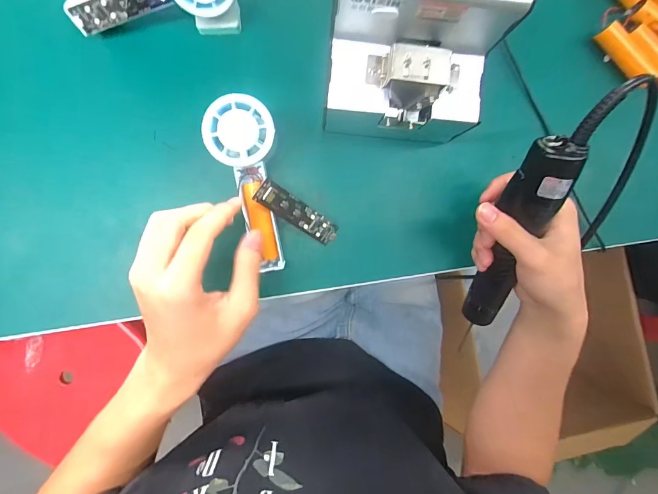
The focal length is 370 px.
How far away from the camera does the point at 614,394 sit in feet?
2.993

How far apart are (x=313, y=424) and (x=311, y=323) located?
0.653 ft

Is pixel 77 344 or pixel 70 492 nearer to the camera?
pixel 70 492

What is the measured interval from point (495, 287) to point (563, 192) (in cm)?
11.2

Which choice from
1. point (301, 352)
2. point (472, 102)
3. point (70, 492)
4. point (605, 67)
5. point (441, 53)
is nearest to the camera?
point (441, 53)

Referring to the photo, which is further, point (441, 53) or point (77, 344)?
point (77, 344)

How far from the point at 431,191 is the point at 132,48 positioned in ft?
1.085

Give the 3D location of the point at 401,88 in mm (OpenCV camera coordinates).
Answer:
(55, -119, 268)

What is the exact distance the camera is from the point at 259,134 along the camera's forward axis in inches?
11.87

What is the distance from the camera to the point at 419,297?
1.950ft

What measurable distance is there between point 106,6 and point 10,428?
0.697m

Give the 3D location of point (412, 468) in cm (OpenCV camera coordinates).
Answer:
(7.5, 19.6, 34.1)

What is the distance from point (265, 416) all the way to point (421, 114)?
306 mm

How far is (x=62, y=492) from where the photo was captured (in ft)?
1.045

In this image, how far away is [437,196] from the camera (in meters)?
0.377

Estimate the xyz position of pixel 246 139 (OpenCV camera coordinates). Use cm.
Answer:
(-6.8, -9.0, 30.1)

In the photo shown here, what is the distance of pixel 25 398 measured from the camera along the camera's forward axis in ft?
2.128

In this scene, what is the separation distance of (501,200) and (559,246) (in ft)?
0.200

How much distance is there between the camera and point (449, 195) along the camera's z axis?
0.372 m

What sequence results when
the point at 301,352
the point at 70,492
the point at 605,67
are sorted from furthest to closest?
the point at 301,352, the point at 605,67, the point at 70,492

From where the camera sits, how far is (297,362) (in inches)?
20.14

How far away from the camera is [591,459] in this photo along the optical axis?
1.224 meters
